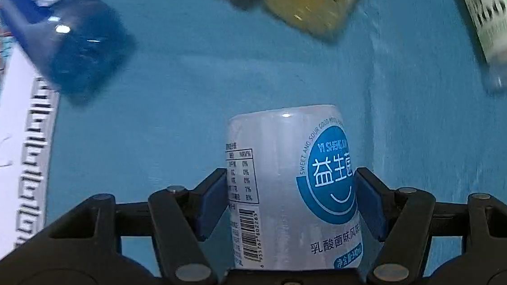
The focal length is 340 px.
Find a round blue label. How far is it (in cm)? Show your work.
Position in the image: (330, 177)
Edge pixels: (320, 134), (330, 223)
Size in pixels = √((330 - 320)² + (223 - 134)²) = 90 px
Real size ≈ 3.6 cm
Depth = focal length × real size / size in pixels = 340 × 3.6 / 90 = 13.6 cm
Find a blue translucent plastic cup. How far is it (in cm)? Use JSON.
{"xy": [59, 25], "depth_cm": 15.6}
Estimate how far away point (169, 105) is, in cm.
21.3
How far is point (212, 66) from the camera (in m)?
0.224
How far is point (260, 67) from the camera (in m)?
0.229
